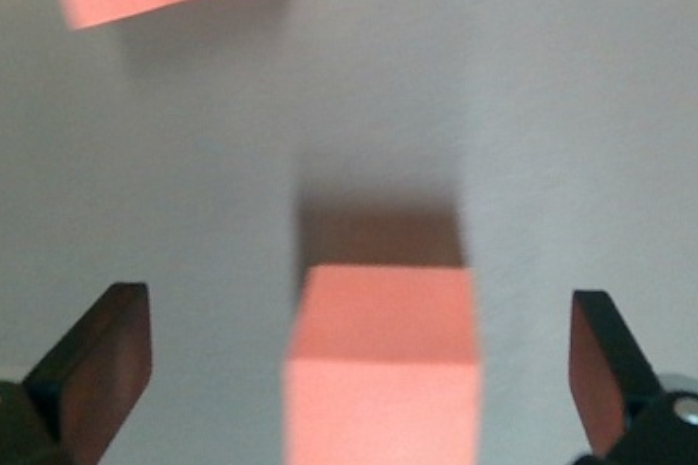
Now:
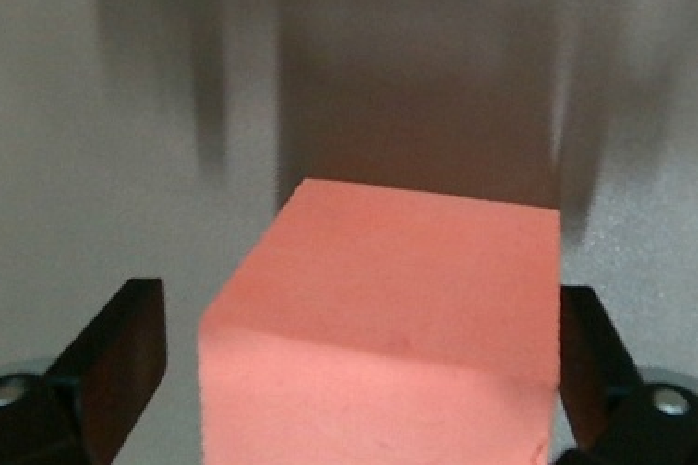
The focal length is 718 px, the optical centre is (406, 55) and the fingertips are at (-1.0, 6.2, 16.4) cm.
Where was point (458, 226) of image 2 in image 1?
[412, 290]
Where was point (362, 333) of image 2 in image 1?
[375, 353]
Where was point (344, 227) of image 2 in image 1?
[350, 293]
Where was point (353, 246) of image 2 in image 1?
[355, 310]
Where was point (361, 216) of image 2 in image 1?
[358, 285]
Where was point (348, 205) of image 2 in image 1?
[349, 280]
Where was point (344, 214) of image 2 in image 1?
[348, 286]
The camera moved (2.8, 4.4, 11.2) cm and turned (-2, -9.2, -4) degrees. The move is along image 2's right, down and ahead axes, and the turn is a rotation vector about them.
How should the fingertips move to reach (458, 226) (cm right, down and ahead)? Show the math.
In image 1: (412, 290)
Lens distortion: small
With the camera's turn undone = (412, 290) rotated by (2, 9.2, 4) degrees = (512, 269)
Shift in x = 512 − 458 = 54 px
Pixels from centre = 512 − 406 = 106 px
Depth = (focal length × move right − pixels from centre × move ahead) ÷ shift = (718 × 2.8 − 106 × 11.2) ÷ 54 = (2010.4 − 1187.2) ÷ 54 = 823.2 ÷ 54 = 15.2 cm
Right of the camera = (x − centre x) × depth ÷ focal length = (458 − 406) × 15.2 ÷ 718 = 1.1 cm
Down from the camera = (y − centre y) × depth ÷ focal length = (226 − 55) × 15.2 ÷ 718 = 3.6 cm
Offset = (right, down, depth) − fingertips = (1.1, 3.6, 15.2) − (-1.0, 6.2, 16.4) = (2.1, -2.6, -1.2) cm
Between the fingers? no
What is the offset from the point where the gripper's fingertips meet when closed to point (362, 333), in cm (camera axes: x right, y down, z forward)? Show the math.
In image 1: (375, 353)
Lens distortion: small
With the camera's turn undone = (375, 353) rotated by (2, 9.2, 4) degrees = (471, 326)
Shift in x = 471 − 362 = 109 px
Pixels from centre = 471 − 406 = 65 px
Depth = (focal length × move right − pixels from centre × move ahead) ÷ shift = (718 × 2.8 − 65 × 11.2) ÷ 109 = (2010.4 − 728) ÷ 109 = 1282.4 ÷ 109 = 11.8 cm
Right of the camera = (x − centre x) × depth ÷ focal length = (362 − 406) × 11.8 ÷ 718 = -0.7 cm
Down from the camera = (y − centre y) × depth ÷ focal length = (333 − 55) × 11.8 ÷ 718 = 4.6 cm
Offset = (right, down, depth) − fingertips = (-0.7, 4.6, 11.8) − (-1.0, 6.2, 16.4) = (0.3, -1.6, -4.6) cm
Between the fingers? no
